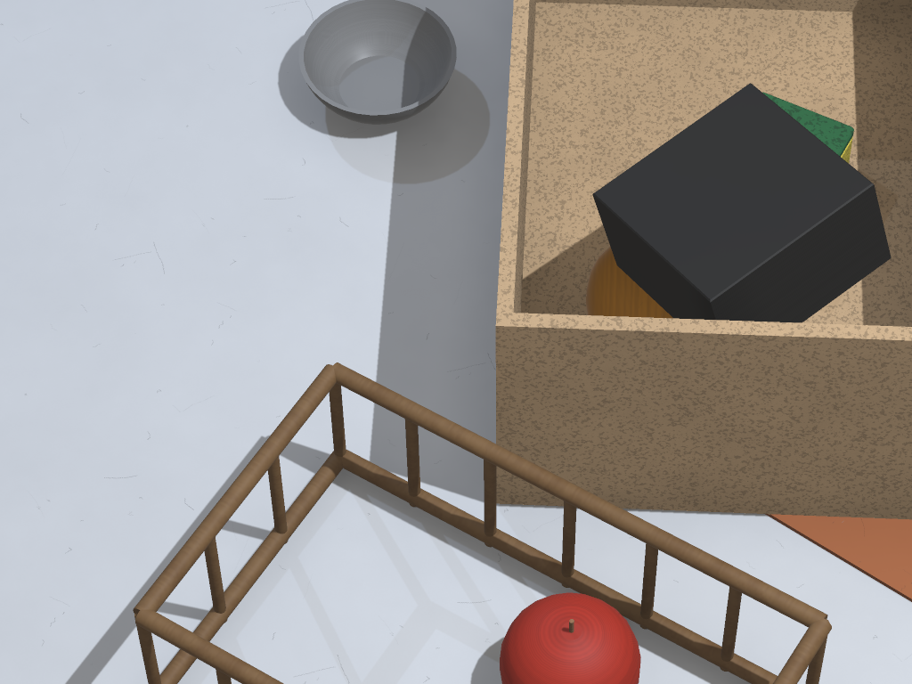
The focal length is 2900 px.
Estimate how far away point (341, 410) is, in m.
1.589
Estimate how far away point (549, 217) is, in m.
1.728
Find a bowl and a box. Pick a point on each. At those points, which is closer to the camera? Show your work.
Bowl: pixel (378, 59), depth ≈ 180.4 cm
Box: pixel (744, 218), depth ≈ 153.3 cm
Compare the depths: 153.3 < 180.4
Closer: box
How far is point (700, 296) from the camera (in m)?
1.514
